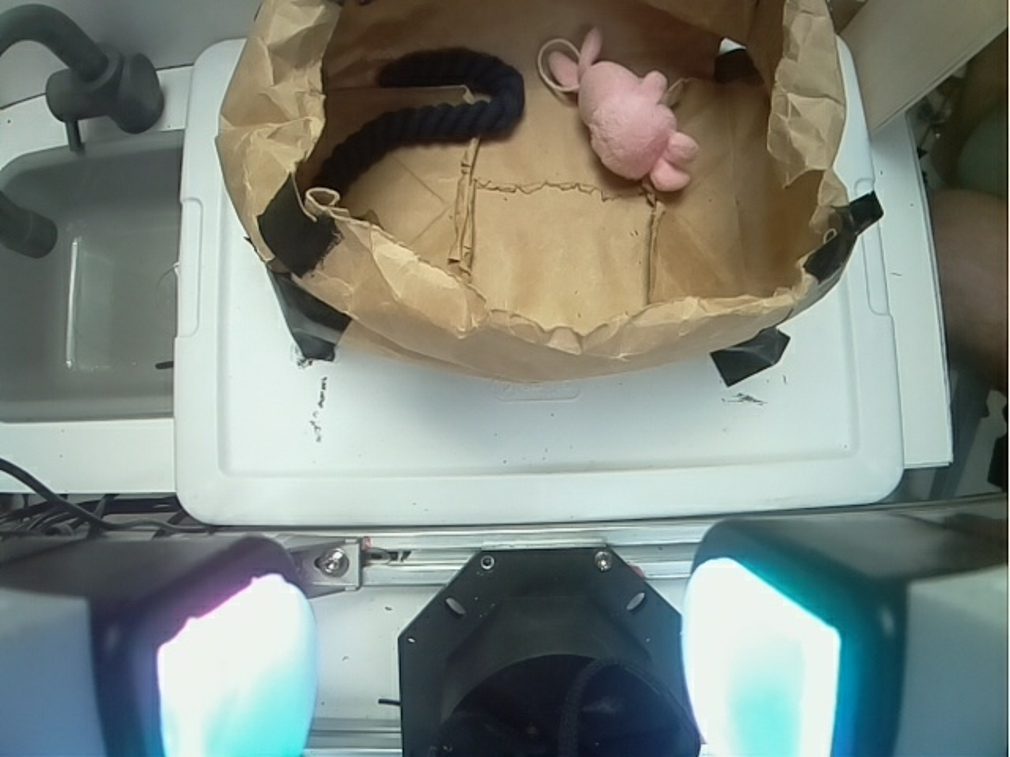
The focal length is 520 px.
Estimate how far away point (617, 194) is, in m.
0.297
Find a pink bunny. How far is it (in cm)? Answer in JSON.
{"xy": [635, 125], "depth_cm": 25.9}
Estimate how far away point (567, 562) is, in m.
0.266
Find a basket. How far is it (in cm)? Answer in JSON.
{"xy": [475, 316], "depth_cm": 16.1}
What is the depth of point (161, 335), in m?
0.321
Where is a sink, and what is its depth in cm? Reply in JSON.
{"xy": [79, 302], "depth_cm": 33.5}
